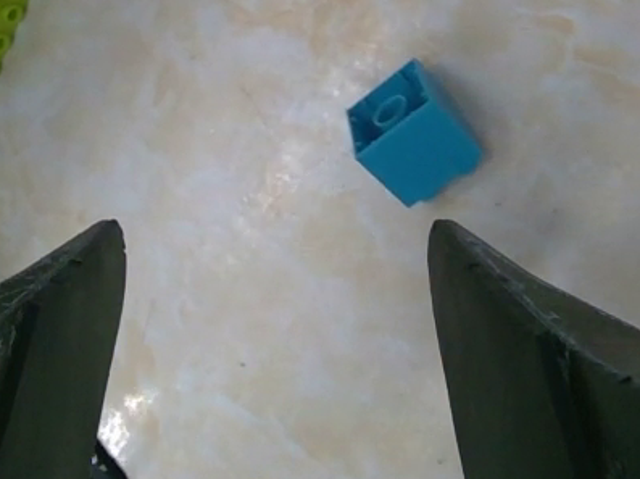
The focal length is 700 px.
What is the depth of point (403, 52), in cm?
25.5
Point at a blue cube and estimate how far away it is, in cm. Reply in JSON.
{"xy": [413, 133], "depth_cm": 22.1}
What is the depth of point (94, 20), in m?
0.326
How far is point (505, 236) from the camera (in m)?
0.233
